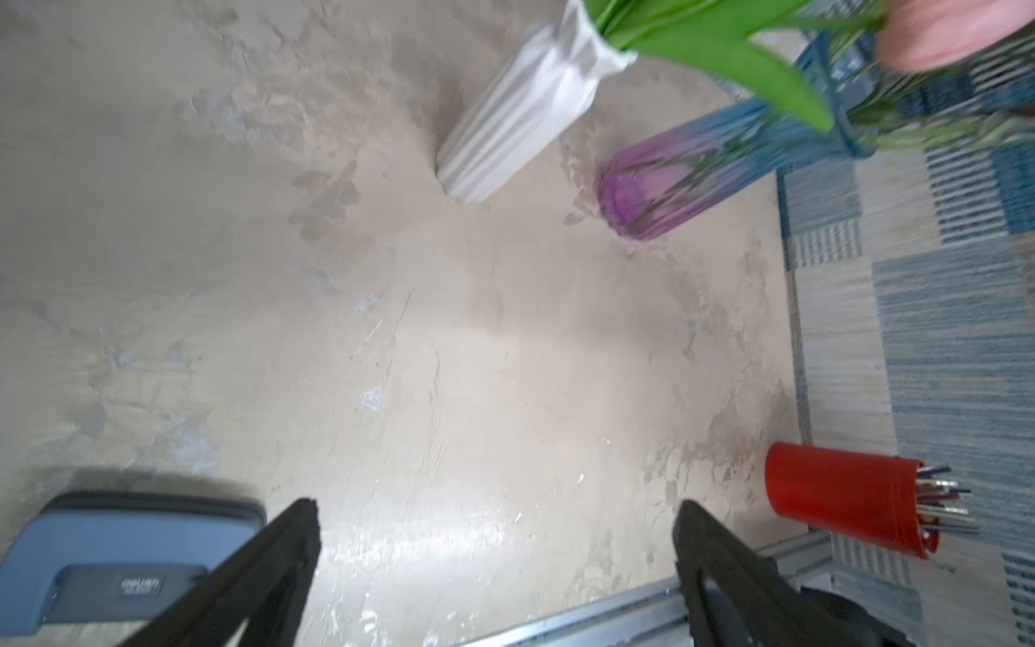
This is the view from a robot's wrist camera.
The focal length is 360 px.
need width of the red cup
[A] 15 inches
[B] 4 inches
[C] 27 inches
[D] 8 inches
B
